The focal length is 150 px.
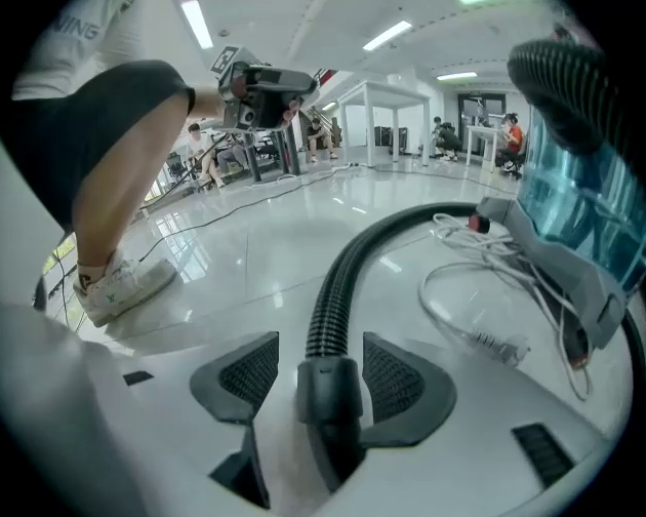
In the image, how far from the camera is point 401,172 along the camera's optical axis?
39.79 inches

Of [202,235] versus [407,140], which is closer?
[202,235]

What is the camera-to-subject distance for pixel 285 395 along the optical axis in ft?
0.392

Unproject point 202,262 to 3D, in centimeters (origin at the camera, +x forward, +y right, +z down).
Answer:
(32.3, -29.6, 1.0)

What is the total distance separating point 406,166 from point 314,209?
55.84 inches

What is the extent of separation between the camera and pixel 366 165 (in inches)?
55.64

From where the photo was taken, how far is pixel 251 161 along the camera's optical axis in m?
1.265

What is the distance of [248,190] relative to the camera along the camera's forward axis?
1090 mm

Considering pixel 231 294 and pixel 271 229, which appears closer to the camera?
pixel 231 294

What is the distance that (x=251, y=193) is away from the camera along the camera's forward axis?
3.086 feet

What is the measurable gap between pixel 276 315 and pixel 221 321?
83 millimetres

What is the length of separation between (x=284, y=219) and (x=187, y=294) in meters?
0.331

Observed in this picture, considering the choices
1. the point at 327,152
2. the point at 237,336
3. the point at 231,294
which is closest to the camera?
the point at 237,336

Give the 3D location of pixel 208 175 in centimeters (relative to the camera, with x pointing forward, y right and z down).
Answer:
(207.6, -194.0, -141.0)

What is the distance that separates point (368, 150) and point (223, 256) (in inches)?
58.97

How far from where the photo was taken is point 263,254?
0.314m

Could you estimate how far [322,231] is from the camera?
365mm

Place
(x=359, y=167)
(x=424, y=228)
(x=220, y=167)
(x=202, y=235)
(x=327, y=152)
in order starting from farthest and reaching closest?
(x=327, y=152) → (x=220, y=167) → (x=359, y=167) → (x=202, y=235) → (x=424, y=228)

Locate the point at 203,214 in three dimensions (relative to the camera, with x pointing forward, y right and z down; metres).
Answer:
(0.732, -0.680, -0.248)

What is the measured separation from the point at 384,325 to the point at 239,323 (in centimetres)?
18.4

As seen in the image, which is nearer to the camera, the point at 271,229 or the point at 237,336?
the point at 237,336

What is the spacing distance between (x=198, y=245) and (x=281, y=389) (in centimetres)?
47.9

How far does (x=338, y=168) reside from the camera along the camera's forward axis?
3.940 ft
